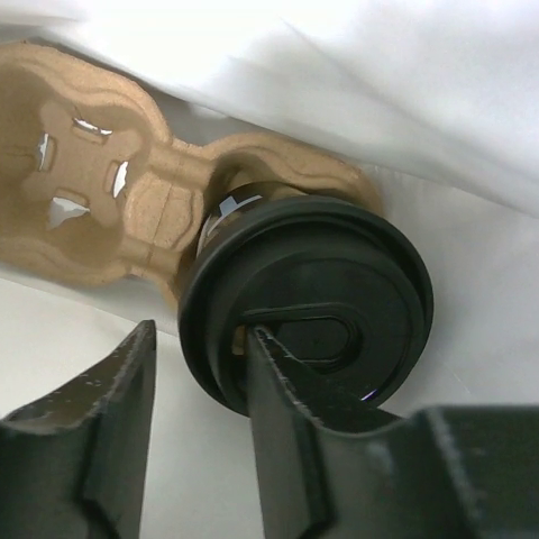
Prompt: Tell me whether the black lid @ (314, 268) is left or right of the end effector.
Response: right

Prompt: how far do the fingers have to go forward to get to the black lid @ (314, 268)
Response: 9 millimetres

